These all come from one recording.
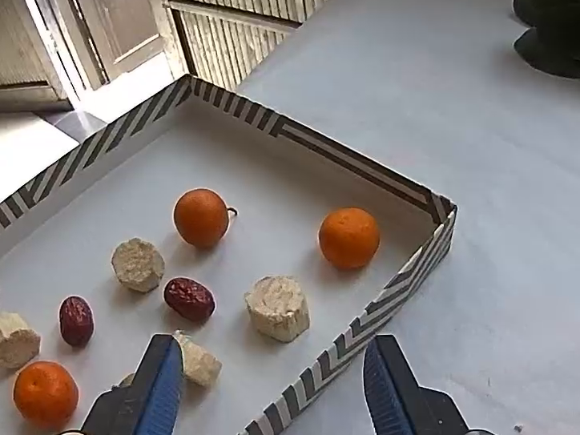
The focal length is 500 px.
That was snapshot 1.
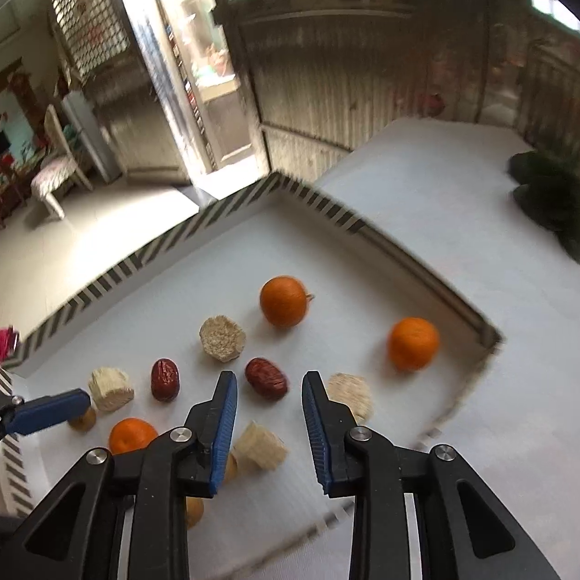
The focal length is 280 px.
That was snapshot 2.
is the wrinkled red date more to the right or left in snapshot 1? left
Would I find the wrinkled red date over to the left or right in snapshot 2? left
